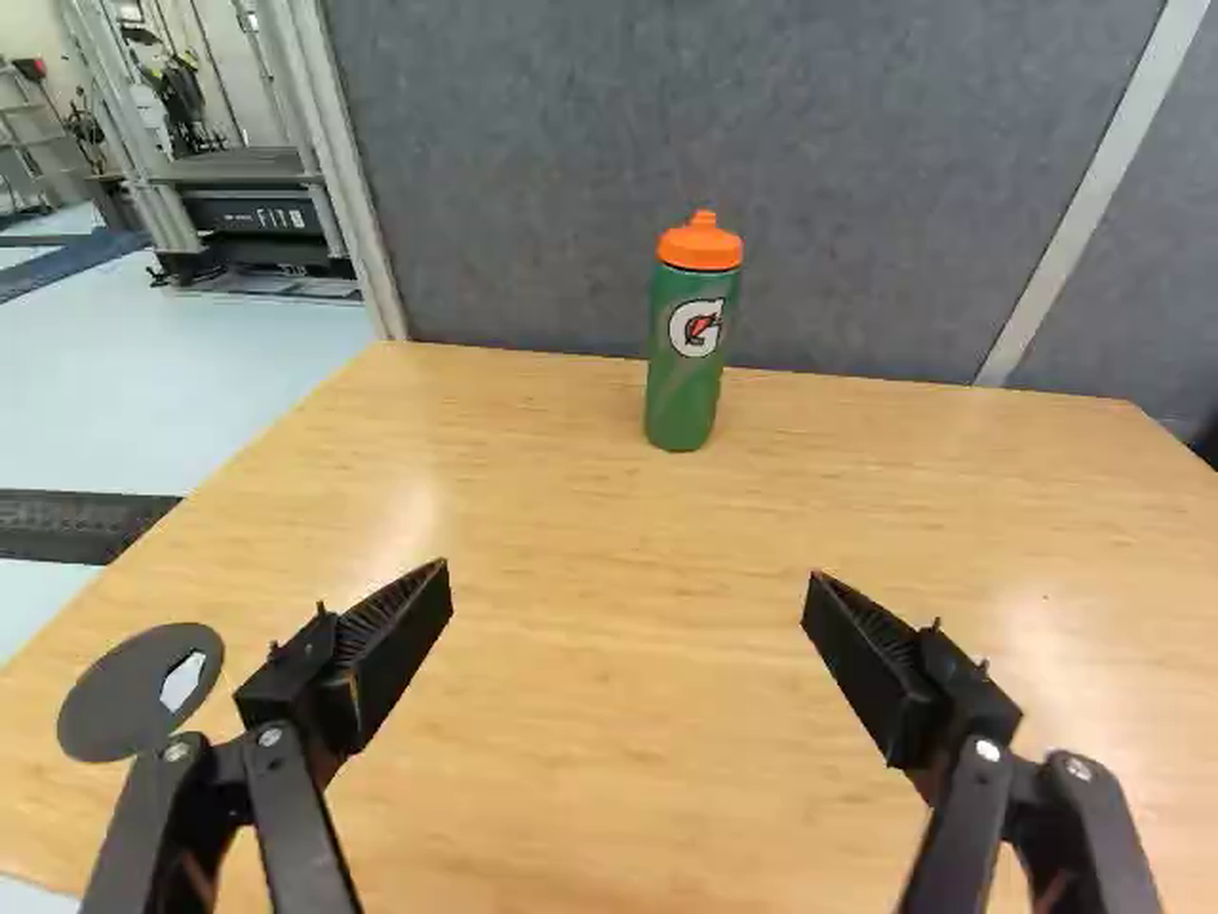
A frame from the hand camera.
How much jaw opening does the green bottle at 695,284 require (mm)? Roughly 67 mm
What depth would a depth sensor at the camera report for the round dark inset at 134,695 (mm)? Roughly 273 mm
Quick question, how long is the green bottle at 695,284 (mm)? Roughly 213 mm
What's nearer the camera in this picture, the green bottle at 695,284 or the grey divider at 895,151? The green bottle
